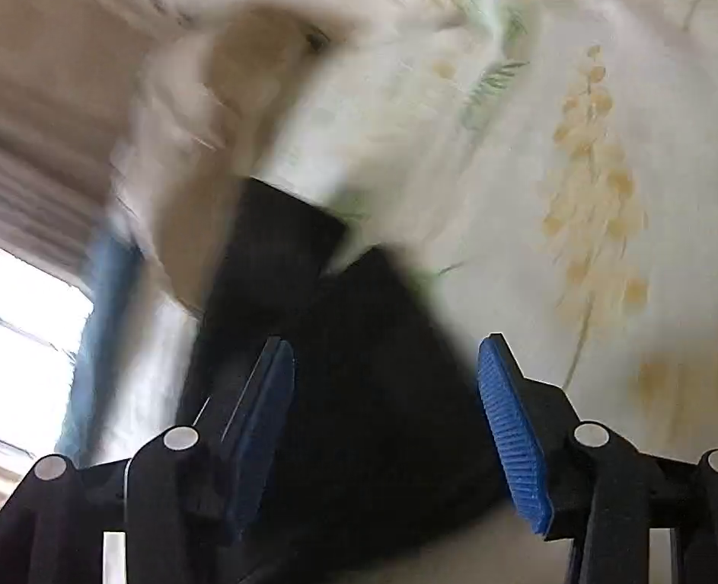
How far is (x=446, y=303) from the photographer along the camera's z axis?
17.0cm

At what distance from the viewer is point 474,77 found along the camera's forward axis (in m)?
0.19

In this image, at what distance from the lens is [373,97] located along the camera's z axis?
28.1 centimetres

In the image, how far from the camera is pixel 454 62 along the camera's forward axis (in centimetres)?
21.2

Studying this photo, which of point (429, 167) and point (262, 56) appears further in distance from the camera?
point (262, 56)

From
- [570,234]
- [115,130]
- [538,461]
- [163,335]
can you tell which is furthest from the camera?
[115,130]

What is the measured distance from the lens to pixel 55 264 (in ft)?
4.73

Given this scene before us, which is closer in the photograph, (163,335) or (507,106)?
(507,106)

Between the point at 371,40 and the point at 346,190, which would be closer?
the point at 346,190

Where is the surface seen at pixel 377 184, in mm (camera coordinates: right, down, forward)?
(9, -55, 235)

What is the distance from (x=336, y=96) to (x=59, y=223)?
1.55 metres

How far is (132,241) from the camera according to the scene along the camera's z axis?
0.84 metres

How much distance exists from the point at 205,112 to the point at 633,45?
0.47 m

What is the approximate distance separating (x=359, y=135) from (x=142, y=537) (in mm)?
259

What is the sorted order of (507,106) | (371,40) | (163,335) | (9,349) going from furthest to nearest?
(9,349), (163,335), (371,40), (507,106)

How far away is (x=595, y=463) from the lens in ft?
0.22

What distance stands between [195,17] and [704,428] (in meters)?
0.91

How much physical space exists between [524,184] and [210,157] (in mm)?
429

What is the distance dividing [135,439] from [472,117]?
28.35 inches

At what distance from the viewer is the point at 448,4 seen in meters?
0.24

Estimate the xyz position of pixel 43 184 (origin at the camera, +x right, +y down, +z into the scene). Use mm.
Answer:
(-1170, -348, 1402)

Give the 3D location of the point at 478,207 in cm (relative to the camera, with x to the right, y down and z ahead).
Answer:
(4.4, -3.1, 16.7)

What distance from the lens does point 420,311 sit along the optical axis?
0.18 meters
